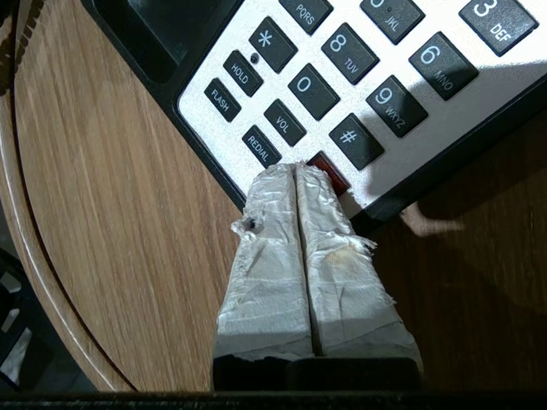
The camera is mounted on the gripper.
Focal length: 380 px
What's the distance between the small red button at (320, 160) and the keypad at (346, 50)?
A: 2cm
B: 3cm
B: 3cm

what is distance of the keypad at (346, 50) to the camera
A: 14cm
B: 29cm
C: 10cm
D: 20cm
C: 10cm

